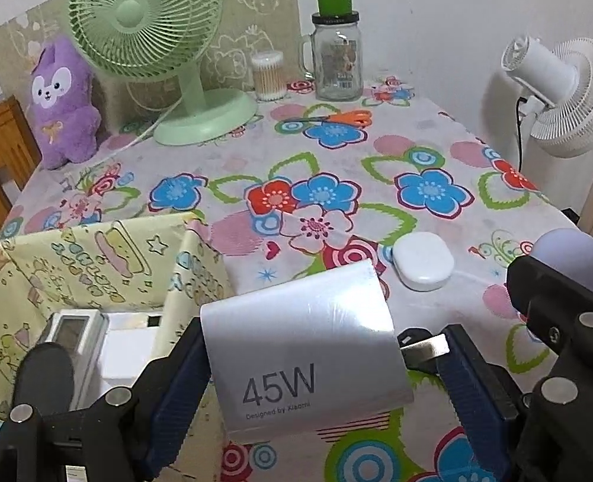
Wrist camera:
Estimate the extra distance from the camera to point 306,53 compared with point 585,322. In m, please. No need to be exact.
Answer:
0.55
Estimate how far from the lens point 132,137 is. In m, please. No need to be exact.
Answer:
0.56
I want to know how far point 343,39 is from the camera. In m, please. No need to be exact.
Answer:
0.48
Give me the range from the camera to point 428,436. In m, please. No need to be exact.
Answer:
0.19
